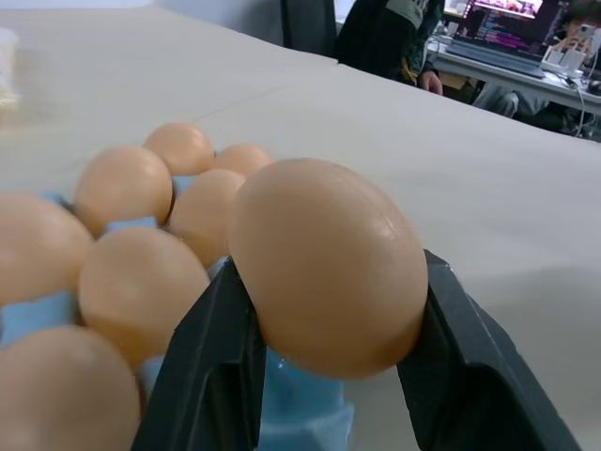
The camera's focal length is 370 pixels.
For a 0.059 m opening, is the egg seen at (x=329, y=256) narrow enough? yep
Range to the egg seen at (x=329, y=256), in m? Its depth is about 0.067 m.
